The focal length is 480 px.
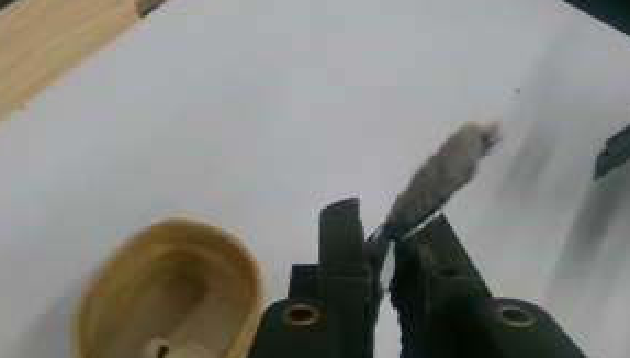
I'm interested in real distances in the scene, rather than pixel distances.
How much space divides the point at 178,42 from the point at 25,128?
12.0 centimetres

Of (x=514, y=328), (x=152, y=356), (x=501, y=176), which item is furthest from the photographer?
(x=501, y=176)

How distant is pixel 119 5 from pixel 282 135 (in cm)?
18.5

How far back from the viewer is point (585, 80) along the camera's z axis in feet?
1.357

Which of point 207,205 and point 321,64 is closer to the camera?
point 207,205

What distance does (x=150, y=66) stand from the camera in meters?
0.347

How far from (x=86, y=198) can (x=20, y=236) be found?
39 mm

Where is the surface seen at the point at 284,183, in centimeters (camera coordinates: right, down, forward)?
(-2.0, 0.3, 31.5)

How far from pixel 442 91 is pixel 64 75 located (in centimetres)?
27.4

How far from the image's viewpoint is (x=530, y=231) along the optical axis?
326mm

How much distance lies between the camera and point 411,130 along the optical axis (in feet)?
1.164

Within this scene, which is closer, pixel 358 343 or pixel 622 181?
pixel 358 343

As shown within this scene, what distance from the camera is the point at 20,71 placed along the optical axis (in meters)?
0.353

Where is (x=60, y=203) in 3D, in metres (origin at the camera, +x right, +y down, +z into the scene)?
(-0.149, 0.014, 0.284)

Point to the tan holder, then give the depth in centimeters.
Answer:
(167,297), 25.8 centimeters

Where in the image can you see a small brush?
(440, 174)

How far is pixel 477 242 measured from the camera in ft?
1.032

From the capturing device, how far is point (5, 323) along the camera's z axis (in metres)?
0.245

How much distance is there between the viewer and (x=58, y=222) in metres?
0.277
